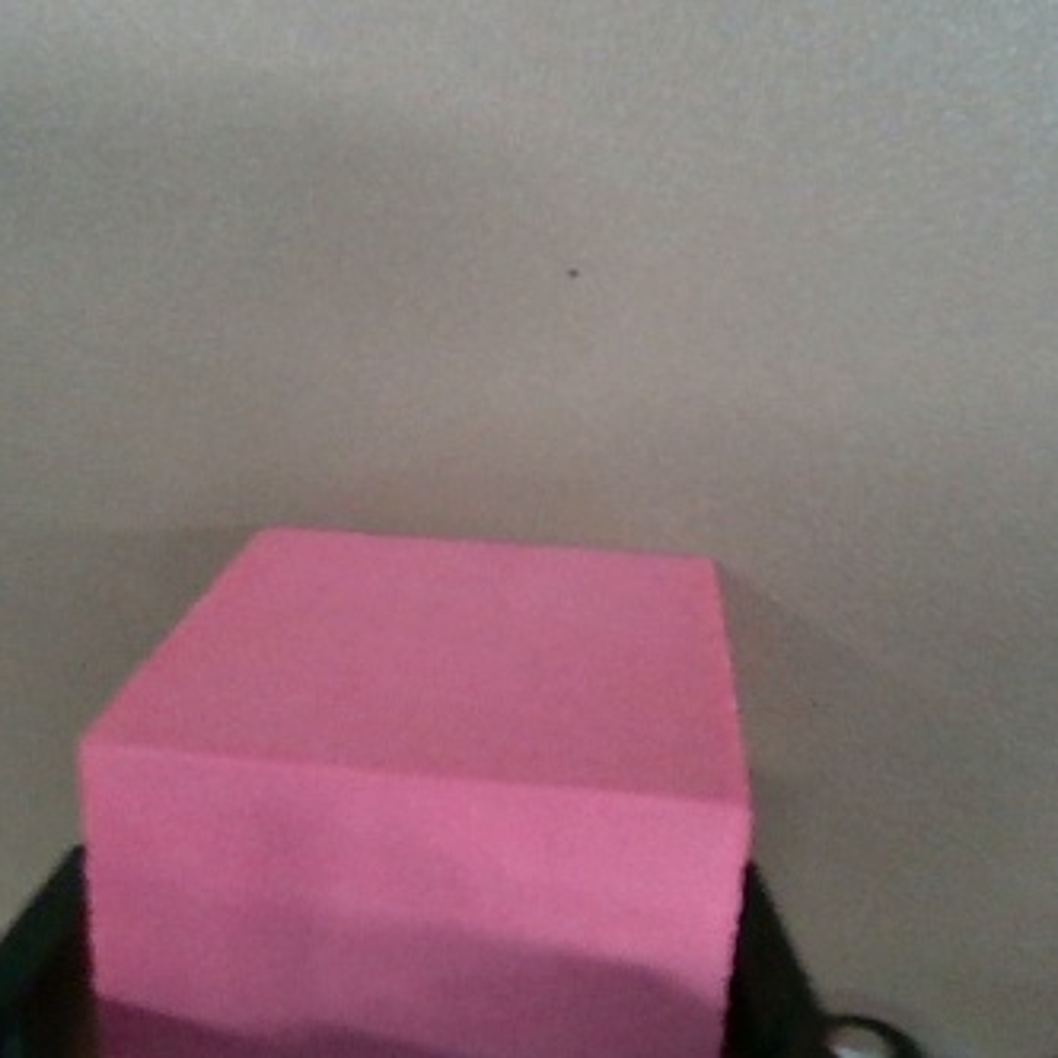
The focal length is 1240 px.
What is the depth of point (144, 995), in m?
0.112
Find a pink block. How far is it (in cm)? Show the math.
Location: (422, 801)
Opposite edges: (87, 876), (740, 876)
Apparent size = 740 - 87 = 653 px
Physical size ~ 5.7 cm
Distance = focal length * physical size / apparent size = 1240 * 5.7 / 653 = 10.8 cm
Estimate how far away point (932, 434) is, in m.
0.149
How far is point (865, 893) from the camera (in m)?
0.167
